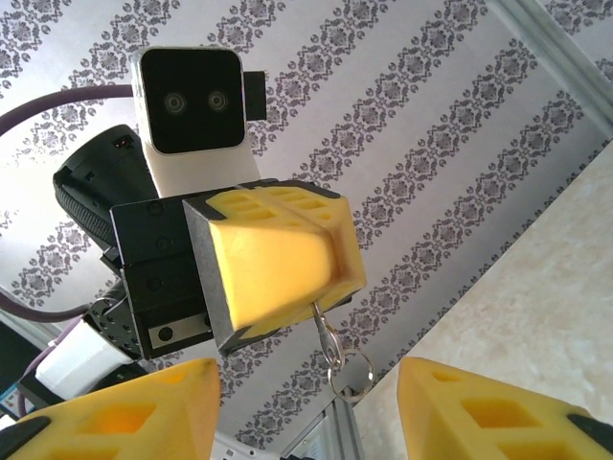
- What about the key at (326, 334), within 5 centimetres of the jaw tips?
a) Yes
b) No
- a) Yes
